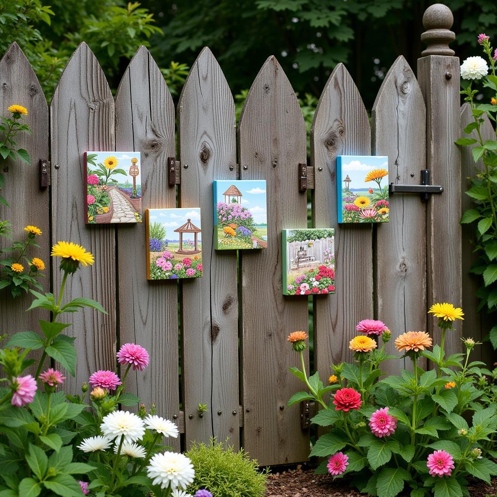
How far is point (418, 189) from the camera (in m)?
3.217
